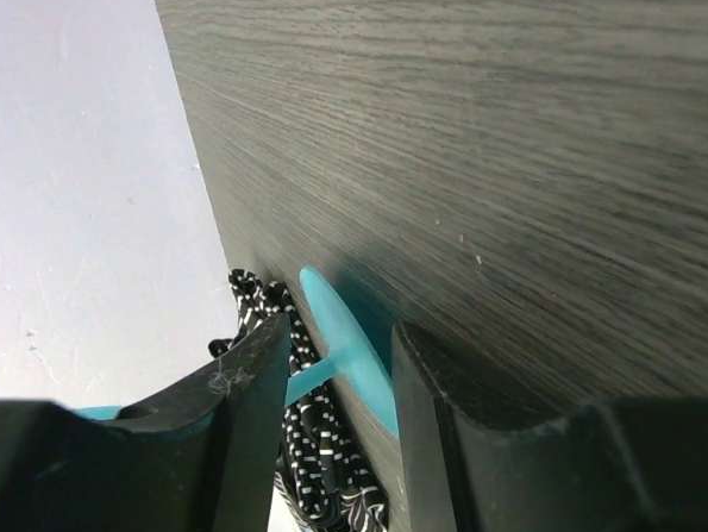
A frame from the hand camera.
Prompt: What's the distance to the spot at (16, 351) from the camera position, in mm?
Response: 393 mm.

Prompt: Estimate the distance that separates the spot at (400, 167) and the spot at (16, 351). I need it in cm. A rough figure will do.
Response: 42 cm.

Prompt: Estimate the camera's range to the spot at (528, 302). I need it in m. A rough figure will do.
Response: 0.10 m.

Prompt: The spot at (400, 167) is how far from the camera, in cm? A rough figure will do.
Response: 12 cm.

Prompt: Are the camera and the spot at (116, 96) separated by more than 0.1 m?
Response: Yes.

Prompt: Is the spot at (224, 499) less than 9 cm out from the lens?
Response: Yes.

